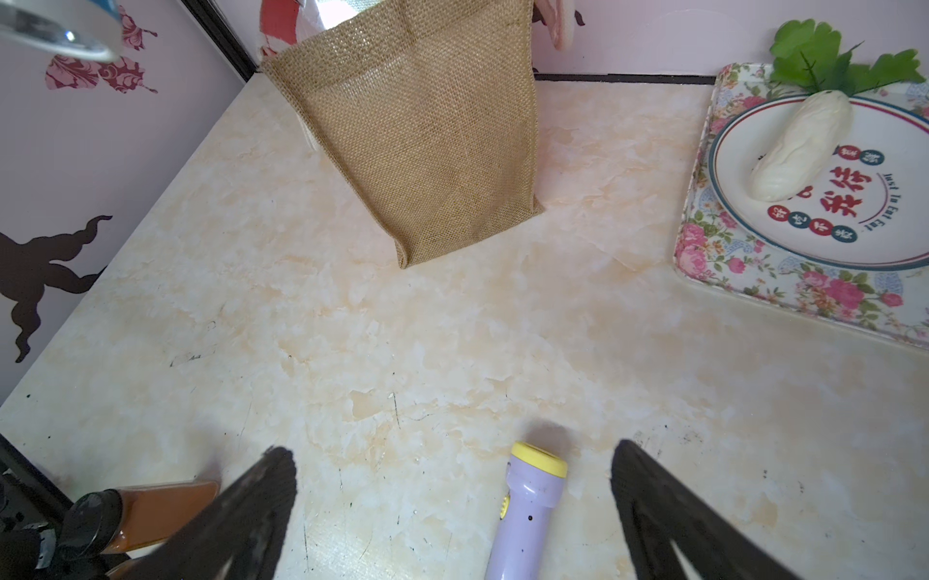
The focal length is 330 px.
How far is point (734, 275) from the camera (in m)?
0.319
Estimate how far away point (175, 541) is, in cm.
6.3
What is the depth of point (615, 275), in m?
0.349
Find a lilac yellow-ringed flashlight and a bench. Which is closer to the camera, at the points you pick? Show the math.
Lilac yellow-ringed flashlight: pixel (527, 502), depth ≈ 25.3 cm
Bench: pixel (351, 351), depth ≈ 38.3 cm
Compare the depths: 25.3 < 38.3
Answer: lilac yellow-ringed flashlight
